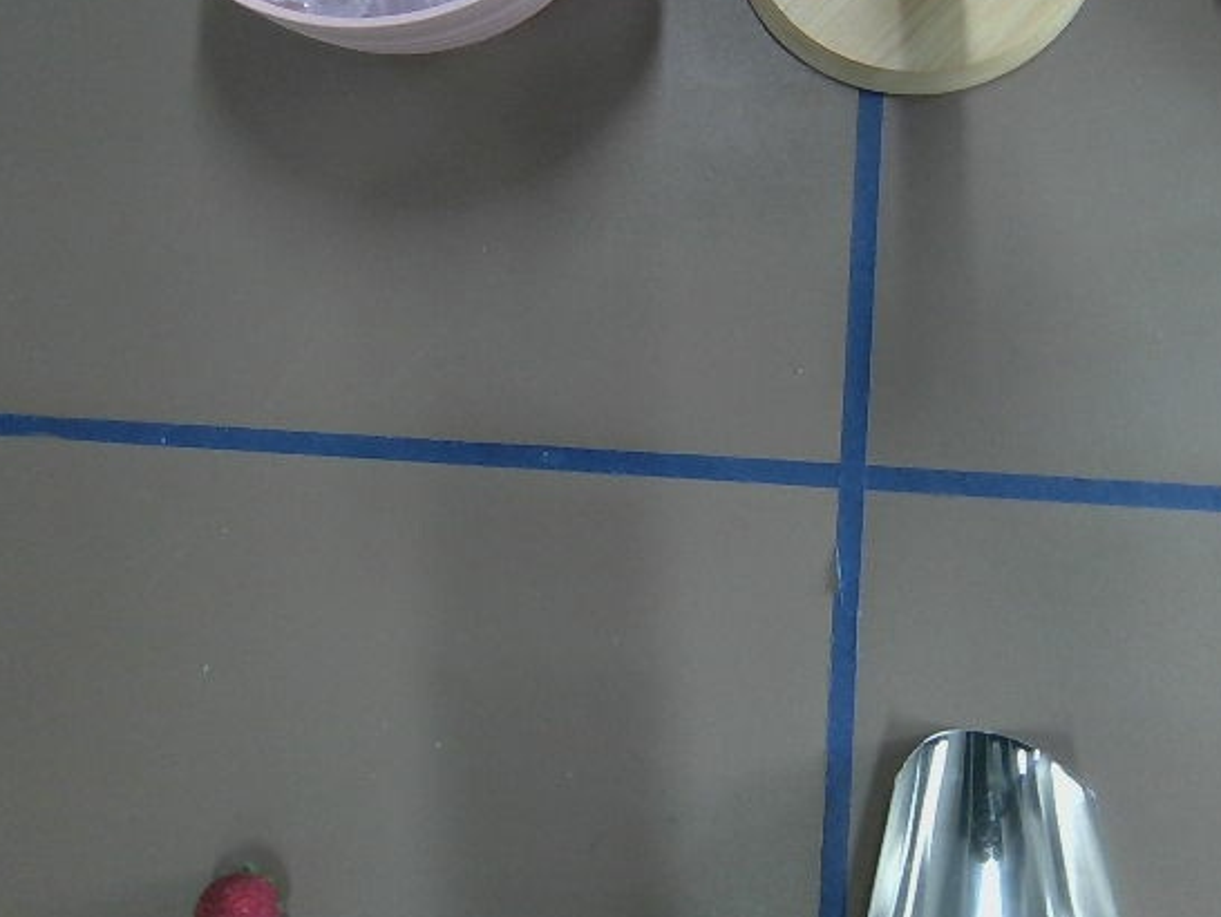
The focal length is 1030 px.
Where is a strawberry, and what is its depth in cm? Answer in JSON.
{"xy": [238, 900], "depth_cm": 39.4}
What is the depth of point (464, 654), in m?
0.419
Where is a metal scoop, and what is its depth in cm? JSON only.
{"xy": [994, 844], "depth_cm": 37.5}
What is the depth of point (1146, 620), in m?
0.394
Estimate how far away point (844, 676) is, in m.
0.403
